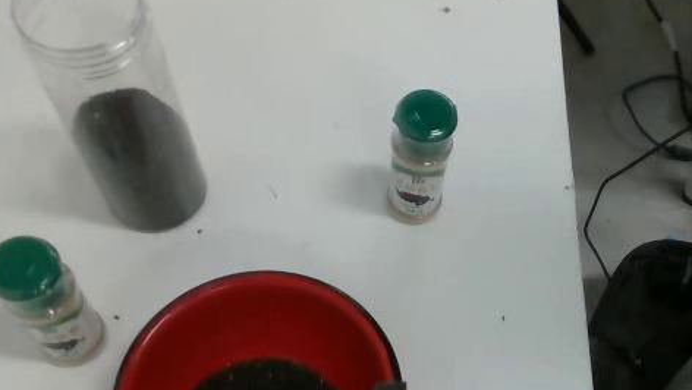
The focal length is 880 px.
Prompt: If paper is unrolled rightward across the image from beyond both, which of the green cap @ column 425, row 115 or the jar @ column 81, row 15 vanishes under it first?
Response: the jar

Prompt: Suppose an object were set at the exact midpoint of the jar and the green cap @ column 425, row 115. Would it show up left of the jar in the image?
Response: no

